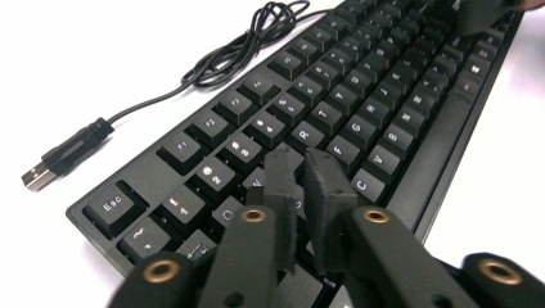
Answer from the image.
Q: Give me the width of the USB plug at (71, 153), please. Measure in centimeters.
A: 1.2
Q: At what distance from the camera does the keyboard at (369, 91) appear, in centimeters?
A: 17.3
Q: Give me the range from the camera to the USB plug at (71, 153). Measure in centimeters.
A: 13.7
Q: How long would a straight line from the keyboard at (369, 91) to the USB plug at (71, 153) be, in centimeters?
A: 16.9
